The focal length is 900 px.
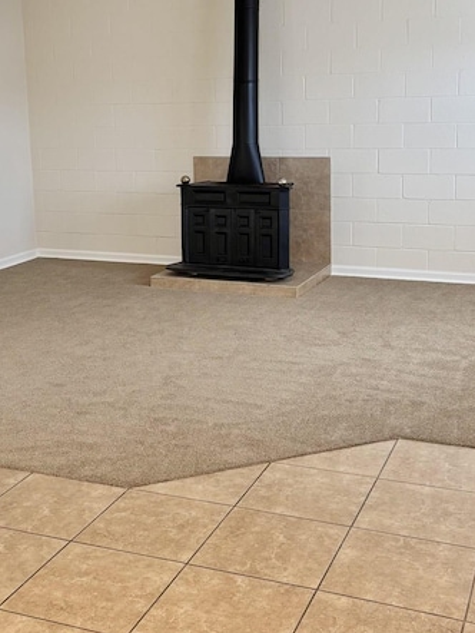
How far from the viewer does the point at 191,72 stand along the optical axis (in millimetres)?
6309

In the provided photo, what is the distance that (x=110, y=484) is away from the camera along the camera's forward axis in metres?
3.11

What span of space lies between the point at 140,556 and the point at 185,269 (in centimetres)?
352

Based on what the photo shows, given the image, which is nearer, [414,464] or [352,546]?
[352,546]

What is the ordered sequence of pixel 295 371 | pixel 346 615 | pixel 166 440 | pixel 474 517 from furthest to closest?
pixel 295 371 → pixel 166 440 → pixel 474 517 → pixel 346 615

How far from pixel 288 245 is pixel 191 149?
44.5 inches

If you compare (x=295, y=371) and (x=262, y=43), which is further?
(x=262, y=43)

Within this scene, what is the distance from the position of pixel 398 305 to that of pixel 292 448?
221cm

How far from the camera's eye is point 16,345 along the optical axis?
15.5ft

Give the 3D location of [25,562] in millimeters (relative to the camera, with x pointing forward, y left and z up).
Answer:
(2634, 609, -696)

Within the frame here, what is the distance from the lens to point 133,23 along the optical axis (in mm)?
6407

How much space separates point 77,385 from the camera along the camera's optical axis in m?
4.09

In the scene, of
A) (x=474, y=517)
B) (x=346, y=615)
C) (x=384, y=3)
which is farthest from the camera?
(x=384, y=3)

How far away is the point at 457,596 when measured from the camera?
2461mm

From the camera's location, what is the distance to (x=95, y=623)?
2.35 meters

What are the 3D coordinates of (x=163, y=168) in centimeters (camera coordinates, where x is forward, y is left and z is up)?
(658, 55, 110)

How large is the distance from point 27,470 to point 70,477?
0.18 m

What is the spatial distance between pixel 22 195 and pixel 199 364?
3.19 metres

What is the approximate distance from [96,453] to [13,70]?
4.26m

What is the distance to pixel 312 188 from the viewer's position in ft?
20.2

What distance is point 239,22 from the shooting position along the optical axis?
5.71 meters

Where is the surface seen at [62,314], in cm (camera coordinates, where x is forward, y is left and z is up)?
(534, 104, 1)

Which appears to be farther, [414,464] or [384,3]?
[384,3]
